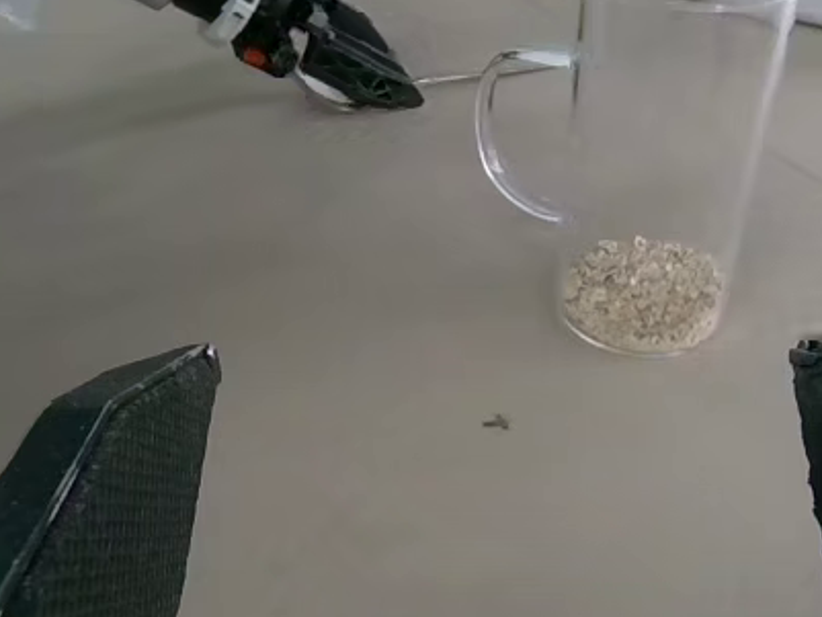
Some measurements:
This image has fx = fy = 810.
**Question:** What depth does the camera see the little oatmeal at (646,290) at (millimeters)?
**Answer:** around 263 millimeters

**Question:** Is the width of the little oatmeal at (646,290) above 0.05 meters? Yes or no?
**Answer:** no

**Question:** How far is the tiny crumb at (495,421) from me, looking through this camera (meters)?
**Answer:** around 0.241 meters

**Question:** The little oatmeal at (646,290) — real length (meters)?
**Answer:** around 0.052 meters

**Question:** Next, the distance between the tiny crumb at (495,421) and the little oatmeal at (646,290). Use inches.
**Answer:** around 2.7 inches

